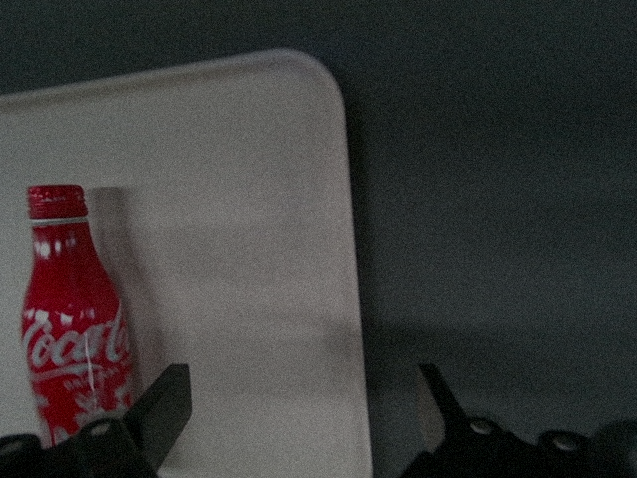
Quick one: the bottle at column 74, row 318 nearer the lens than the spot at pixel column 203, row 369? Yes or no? yes
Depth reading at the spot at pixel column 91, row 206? 25.4 centimetres
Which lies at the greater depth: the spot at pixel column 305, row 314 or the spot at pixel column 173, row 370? the spot at pixel column 305, row 314
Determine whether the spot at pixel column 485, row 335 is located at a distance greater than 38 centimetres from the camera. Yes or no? no
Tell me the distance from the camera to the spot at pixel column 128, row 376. 24.1 centimetres
